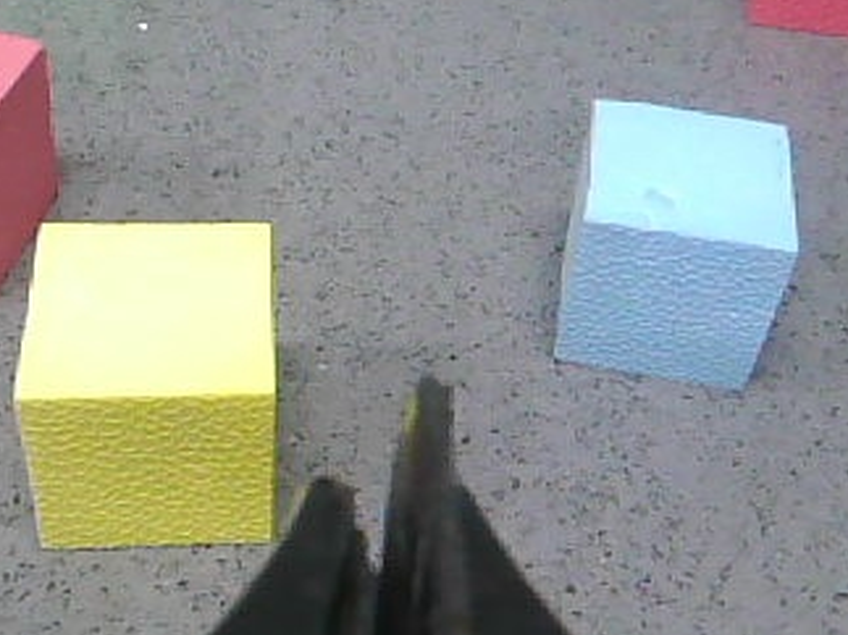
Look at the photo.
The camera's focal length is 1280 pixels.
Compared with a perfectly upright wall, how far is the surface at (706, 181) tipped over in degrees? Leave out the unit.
88

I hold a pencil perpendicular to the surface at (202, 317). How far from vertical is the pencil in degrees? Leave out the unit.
1

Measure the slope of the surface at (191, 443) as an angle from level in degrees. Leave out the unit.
89

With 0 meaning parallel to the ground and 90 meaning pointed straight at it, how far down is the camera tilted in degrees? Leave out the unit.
44

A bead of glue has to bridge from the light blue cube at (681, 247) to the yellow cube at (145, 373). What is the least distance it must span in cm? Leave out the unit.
9

